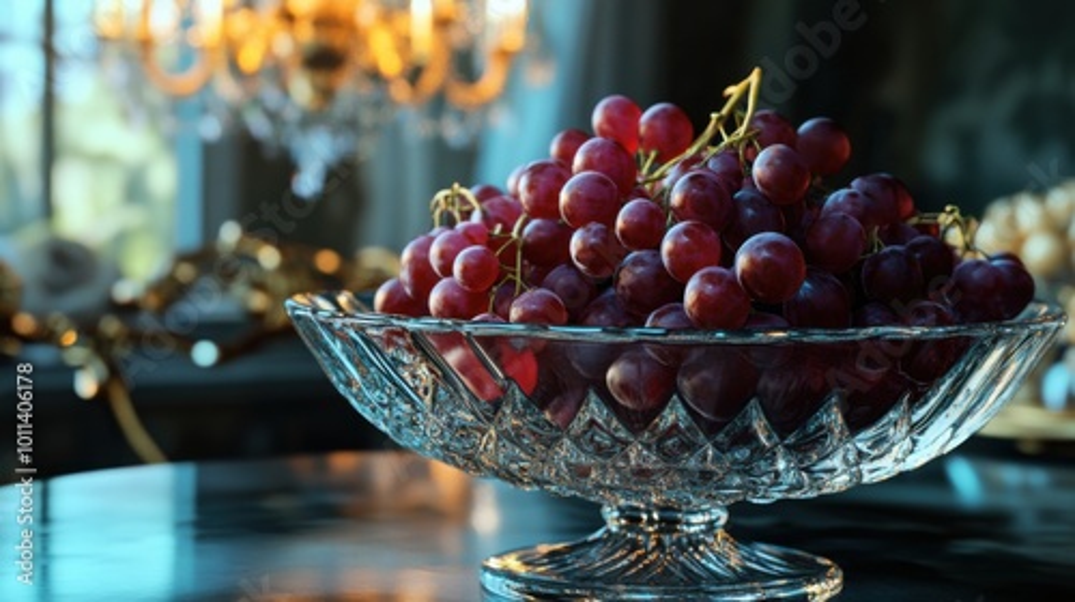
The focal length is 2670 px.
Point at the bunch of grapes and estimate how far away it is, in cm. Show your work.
Pixel: (691, 252)
Edge pixels: (407, 252), (1013, 259)
Size in pixels = √((1013 - 407)² + (259 - 252)²) = 606 px
True size ≈ 18.4 cm
Distance from the camera = focal length × true size / size in pixels = 2670 × 18.4 / 606 = 81.1 cm
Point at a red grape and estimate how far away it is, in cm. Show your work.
Pixel: (770, 267)
Edge pixels: (747, 239), (792, 293)
Size in pixels = √((792 - 747)² + (293 - 239)²) = 70 px
True size ≈ 2.0 cm
Distance from the camera = focal length × true size / size in pixels = 2670 × 2.0 / 70 = 76.3 cm
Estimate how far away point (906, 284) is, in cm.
80.4
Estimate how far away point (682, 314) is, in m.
0.778
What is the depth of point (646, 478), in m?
0.781
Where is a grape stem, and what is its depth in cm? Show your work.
Pixel: (719, 123)
Edge pixels: (646, 181), (760, 84)
Size in pixels = √((760 - 646)² + (181 - 84)²) = 150 px
True size ≈ 4.7 cm
Distance from the camera = focal length × true size / size in pixels = 2670 × 4.7 / 150 = 83.7 cm
